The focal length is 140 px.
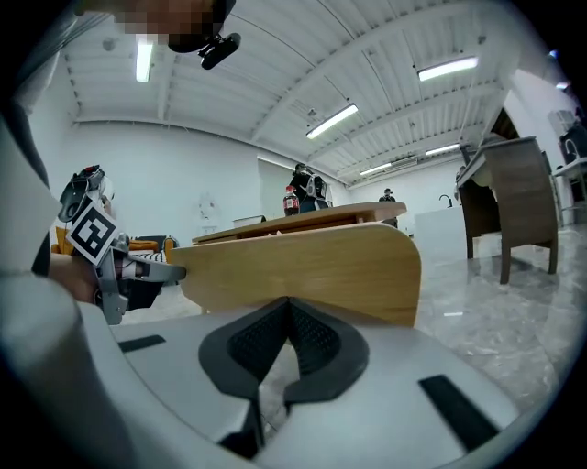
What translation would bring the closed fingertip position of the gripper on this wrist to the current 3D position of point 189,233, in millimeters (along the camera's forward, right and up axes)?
(1862, -1669, 46)

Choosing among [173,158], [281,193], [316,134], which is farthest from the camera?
[281,193]

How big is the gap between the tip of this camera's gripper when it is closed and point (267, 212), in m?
3.108

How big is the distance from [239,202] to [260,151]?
158.9 centimetres

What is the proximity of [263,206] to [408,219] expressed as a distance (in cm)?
509.2

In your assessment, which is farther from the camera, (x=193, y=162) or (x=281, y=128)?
(x=281, y=128)

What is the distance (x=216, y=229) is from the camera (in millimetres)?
2003

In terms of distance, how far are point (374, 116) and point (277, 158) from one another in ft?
8.770

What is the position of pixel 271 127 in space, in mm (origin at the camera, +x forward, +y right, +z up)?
(2684, -455, 2373)

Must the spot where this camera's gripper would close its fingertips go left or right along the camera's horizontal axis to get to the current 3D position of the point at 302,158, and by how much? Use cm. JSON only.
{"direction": "right", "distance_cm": 31.2}

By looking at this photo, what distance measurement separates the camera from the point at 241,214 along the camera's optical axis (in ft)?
8.706

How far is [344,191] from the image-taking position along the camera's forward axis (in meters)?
5.716

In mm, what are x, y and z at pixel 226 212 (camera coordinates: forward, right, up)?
(2446, -1237, 387)

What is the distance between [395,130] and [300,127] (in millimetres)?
2635

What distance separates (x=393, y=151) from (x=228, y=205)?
5.162 meters

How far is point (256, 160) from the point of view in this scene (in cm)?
306.9

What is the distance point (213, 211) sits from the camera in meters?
2.044

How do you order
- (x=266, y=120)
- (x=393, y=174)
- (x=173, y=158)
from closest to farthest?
(x=173, y=158), (x=266, y=120), (x=393, y=174)

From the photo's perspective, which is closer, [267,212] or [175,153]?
[175,153]

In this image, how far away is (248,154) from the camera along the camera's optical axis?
9.592 ft

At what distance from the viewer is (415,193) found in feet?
13.027

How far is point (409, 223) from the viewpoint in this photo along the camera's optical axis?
4.249 metres

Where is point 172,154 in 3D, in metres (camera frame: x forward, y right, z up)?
(1.820, -2.121, 1.398)

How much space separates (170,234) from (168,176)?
0.985 m

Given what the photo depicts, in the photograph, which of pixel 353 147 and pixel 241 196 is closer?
pixel 241 196

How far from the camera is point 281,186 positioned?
357.2 centimetres
